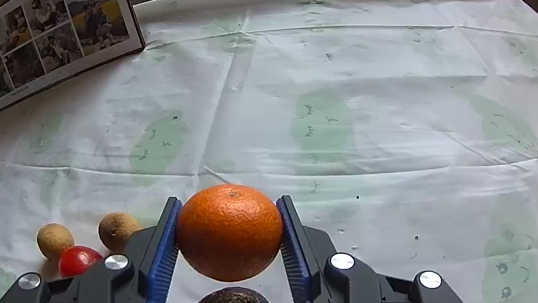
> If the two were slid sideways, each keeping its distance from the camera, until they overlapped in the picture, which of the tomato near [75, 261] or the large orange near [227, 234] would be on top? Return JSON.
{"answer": "the large orange"}
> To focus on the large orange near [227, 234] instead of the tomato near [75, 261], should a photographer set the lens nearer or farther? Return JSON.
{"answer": "nearer"}
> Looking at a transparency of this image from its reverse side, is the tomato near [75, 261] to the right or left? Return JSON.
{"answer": "right"}
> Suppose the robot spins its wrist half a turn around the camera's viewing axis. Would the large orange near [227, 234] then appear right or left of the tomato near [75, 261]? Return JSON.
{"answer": "left"}
